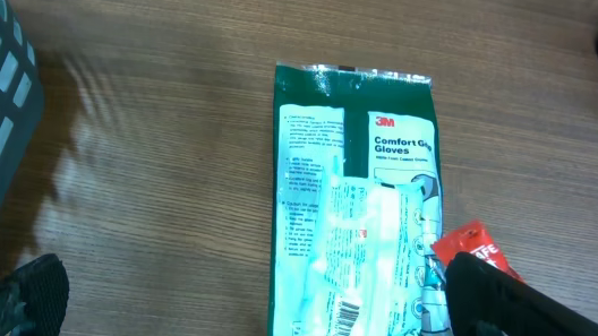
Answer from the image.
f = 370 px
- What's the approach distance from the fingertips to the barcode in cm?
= 8.7
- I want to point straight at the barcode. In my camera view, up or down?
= down
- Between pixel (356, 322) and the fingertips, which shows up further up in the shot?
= The fingertips.
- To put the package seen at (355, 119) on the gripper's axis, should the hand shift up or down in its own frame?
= down
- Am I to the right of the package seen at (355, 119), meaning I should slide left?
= Nope.
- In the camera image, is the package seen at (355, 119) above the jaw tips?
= Yep.
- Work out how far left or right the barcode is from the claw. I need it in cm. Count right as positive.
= 5.4
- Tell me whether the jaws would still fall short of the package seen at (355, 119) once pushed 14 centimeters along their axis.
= Yep.
